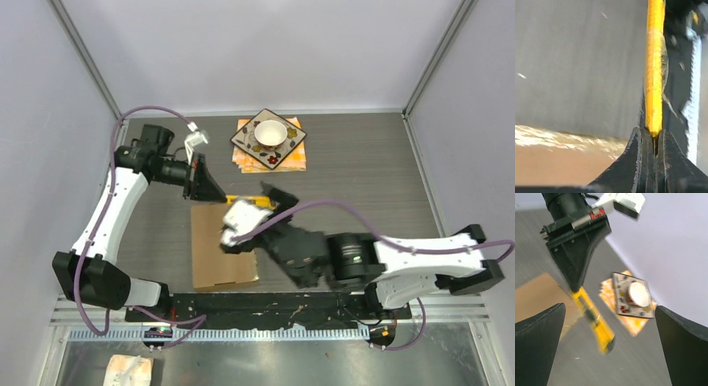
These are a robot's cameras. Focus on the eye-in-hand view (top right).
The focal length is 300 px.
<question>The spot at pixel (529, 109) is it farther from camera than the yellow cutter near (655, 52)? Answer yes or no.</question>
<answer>Yes</answer>
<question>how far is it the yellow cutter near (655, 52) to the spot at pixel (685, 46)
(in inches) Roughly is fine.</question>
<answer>18 in</answer>
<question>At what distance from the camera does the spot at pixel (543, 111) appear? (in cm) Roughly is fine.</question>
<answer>42 cm</answer>
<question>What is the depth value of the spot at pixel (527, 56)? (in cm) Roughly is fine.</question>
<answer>44 cm</answer>
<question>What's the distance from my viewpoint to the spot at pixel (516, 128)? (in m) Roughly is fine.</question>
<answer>0.34 m</answer>
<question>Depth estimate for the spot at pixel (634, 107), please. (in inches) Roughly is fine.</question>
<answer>20 in</answer>
